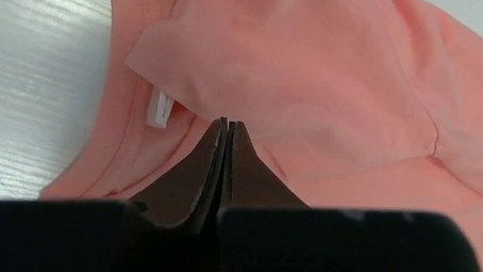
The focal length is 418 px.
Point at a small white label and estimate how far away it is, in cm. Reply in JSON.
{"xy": [158, 107], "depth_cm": 24.3}
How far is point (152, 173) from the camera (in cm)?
24.9
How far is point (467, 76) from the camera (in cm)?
32.0
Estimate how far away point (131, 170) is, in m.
0.24
